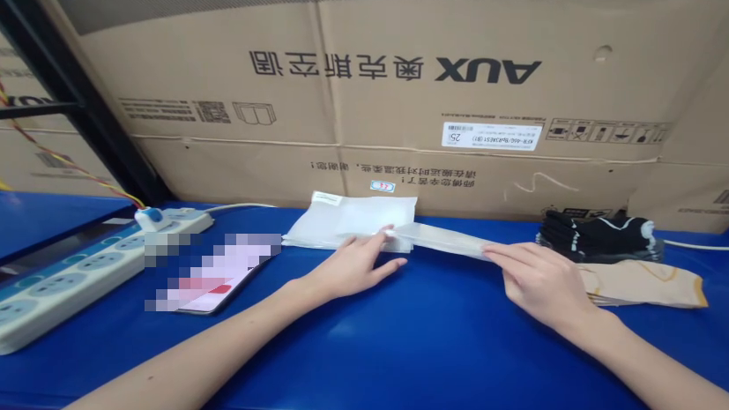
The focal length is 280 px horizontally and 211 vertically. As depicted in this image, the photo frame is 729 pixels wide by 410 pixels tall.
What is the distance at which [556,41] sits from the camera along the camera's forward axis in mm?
309

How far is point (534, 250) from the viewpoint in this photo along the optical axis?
0.26m

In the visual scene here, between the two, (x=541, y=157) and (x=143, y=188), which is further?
(x=143, y=188)

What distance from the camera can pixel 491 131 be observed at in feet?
1.30

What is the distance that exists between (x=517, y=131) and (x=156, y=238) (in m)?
0.57

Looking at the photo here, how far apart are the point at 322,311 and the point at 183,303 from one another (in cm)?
17.0

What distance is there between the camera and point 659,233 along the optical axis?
0.44 meters

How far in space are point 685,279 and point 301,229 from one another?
558 millimetres

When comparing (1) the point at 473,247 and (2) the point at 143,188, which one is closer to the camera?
(1) the point at 473,247

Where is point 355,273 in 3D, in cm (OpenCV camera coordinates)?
(-0.8, 10.8, 34.3)

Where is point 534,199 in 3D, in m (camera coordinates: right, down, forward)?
(0.311, -0.013, 0.467)

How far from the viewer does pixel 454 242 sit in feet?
1.16

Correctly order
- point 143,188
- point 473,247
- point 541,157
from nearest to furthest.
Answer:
point 473,247 < point 541,157 < point 143,188

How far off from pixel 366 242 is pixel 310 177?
0.24m

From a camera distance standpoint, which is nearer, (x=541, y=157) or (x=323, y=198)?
(x=541, y=157)

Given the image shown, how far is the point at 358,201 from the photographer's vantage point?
0.53 metres

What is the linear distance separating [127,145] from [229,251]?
295mm

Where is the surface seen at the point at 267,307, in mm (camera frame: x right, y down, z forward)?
(-91, 134, 300)

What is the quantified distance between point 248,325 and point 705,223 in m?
0.78

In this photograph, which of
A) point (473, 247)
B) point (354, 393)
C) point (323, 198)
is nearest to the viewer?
point (354, 393)

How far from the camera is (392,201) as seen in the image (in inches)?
20.01

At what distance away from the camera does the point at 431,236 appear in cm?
38.0

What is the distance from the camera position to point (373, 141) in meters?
0.47
